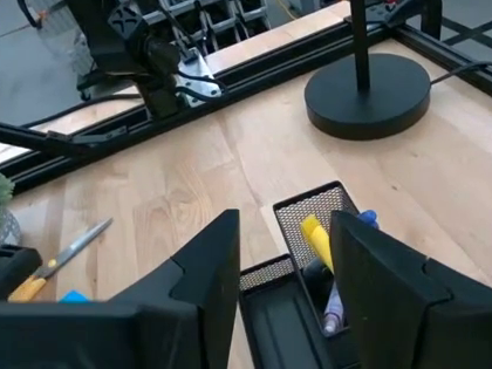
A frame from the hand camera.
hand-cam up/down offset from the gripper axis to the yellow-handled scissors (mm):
down: 145
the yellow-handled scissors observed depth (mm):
300
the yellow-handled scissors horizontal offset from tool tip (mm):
left: 184
